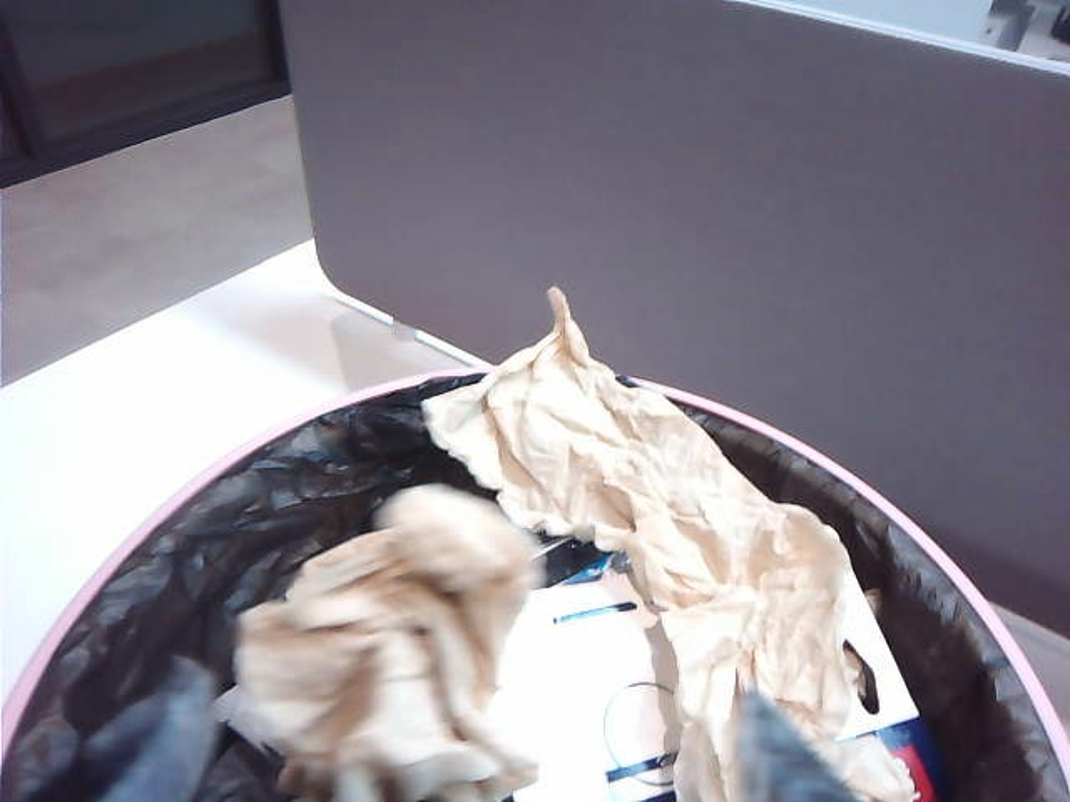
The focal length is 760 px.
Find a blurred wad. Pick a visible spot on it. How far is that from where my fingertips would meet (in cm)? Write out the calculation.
Where the fingertips would meet: at (473, 694), depth ≈ 9.6 cm
Blurred wad: at (393, 645), depth ≈ 15.6 cm
Forward = object depth - fingertip depth = 15.6 - 9.6 = 6.0 cm
Right of the fingertips ≈ -2.2 cm
Down from the fingertips ≈ 1.3 cm
Total distance = √(forward² + right² + down²) = √(6.0² + (-2.2)² + 1.3²) = 6.5 cm
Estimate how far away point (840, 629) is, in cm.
19.4
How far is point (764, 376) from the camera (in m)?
0.505
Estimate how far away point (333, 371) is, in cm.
68.8
